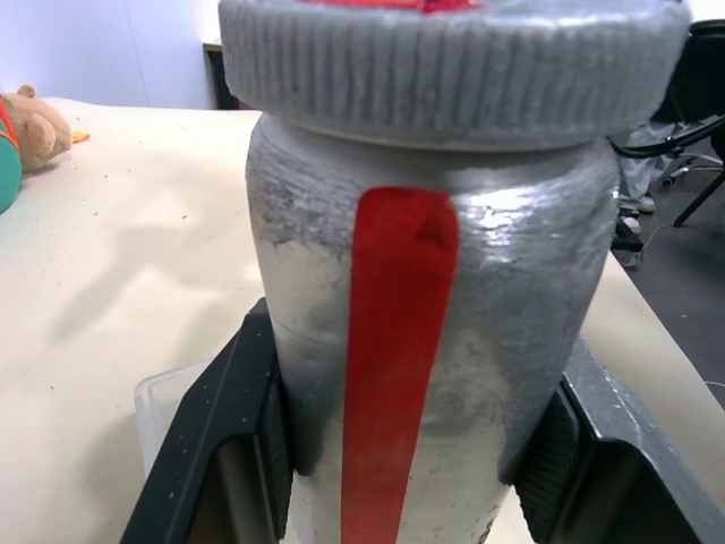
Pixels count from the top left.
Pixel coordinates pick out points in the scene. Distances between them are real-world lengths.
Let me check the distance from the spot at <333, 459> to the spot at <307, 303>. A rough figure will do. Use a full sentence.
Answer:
The segment joining the spot at <333, 459> and the spot at <307, 303> has a length of 1 in.
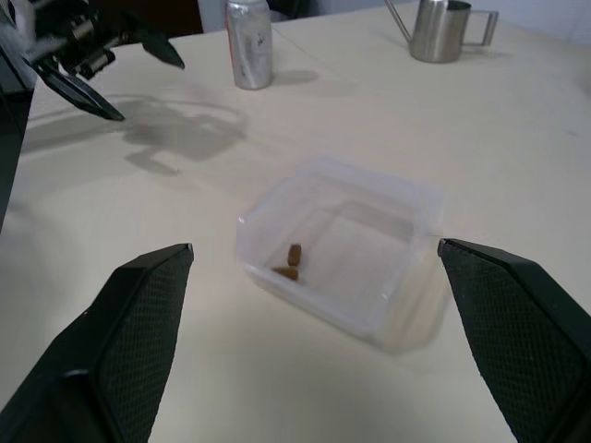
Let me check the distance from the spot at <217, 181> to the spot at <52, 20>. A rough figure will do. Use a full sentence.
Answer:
The segment joining the spot at <217, 181> and the spot at <52, 20> has a length of 7 in.
